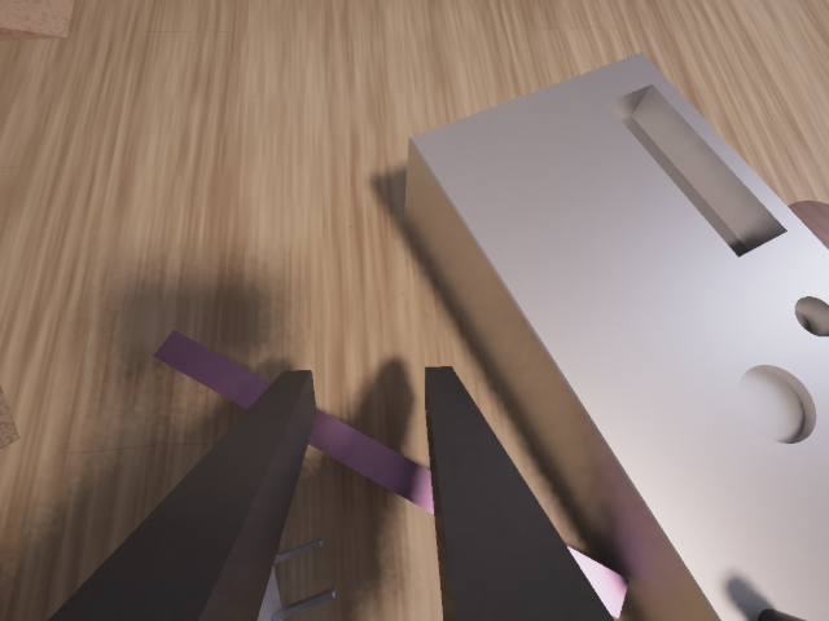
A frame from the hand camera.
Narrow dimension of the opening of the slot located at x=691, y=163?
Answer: 1.9 cm.
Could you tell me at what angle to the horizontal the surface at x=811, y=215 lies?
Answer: 0 deg.
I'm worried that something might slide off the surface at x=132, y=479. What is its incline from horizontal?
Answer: 0 deg.
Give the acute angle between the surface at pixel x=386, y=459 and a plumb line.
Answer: 90 deg.
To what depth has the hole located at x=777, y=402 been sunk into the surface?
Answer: 0.3 cm.
